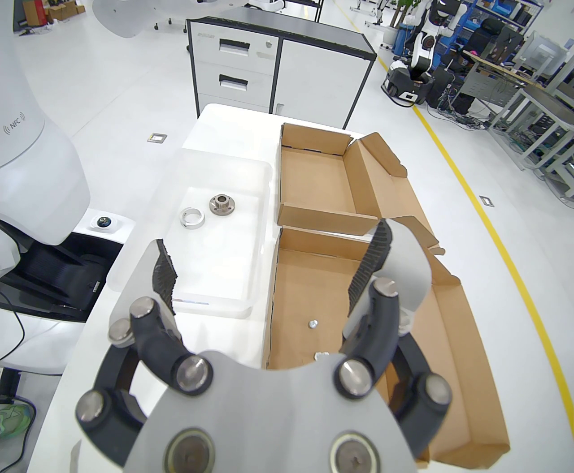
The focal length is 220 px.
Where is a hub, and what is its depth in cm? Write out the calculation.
Position in the image: (223, 204)
Endpoints: (209, 205), (234, 205)
Apparent size = 234 − 209 = 25 px
Real size ≈ 5.5 cm
Distance = focal length × real size ÷ apparent size = 220 × 5.5 ÷ 25 = 48.4 cm
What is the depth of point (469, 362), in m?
0.390
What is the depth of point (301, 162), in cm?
62.4
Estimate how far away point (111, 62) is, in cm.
236.9
